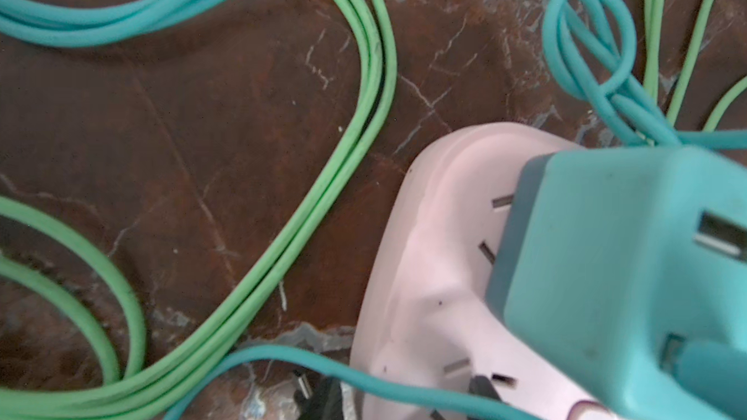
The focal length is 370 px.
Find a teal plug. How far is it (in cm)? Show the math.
Position in the image: (646, 240)
Endpoints: (599, 400), (675, 147)
Size in the image = √((675 - 599)² + (400 - 147)²) = 264 px
Actual size ≈ 3.7 cm
Depth = focal length · actual size / size in the image = 370 · 3.7 / 264 = 5.2 cm
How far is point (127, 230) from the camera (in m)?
0.10
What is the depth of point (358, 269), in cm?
12.0
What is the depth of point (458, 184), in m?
0.10
